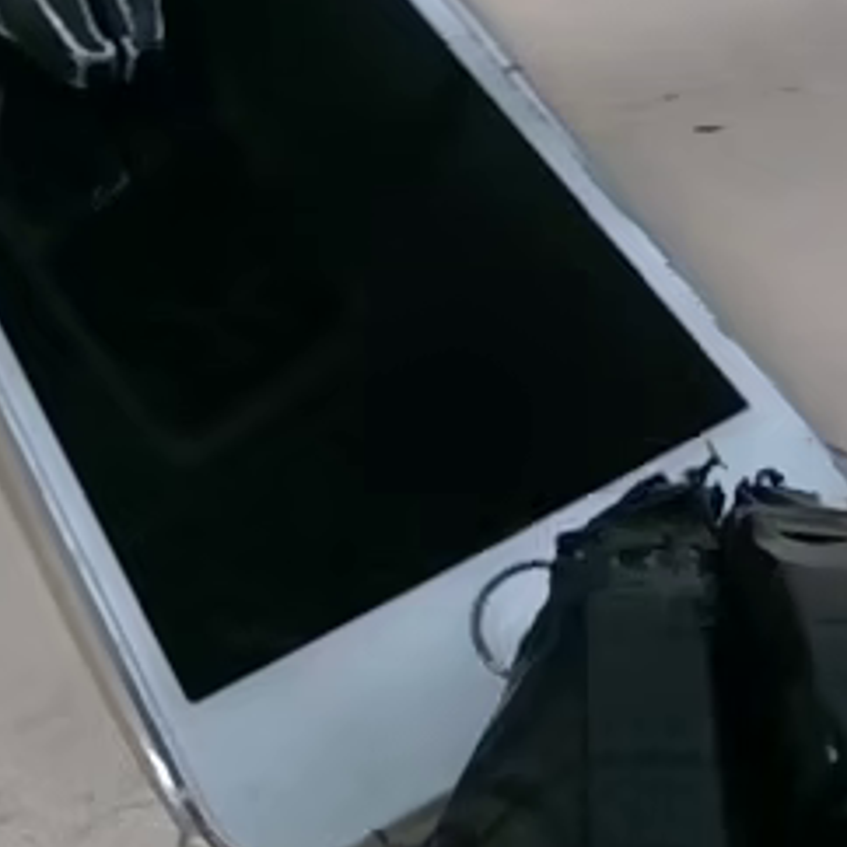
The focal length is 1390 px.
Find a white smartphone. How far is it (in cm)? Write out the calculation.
Position in the image: (302, 323)
Edge pixels: (0, 460), (508, 64)
Size in pixels = sqrt((508 - 0)^2 + (460 - 64)^2) = 644 px
True size: about 5.8 cm
Distance = focal length * true size / size in pixels = 1390 * 5.8 / 644 = 12.5 cm
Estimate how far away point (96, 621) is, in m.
0.106
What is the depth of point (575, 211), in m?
0.124
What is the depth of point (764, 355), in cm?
11.6
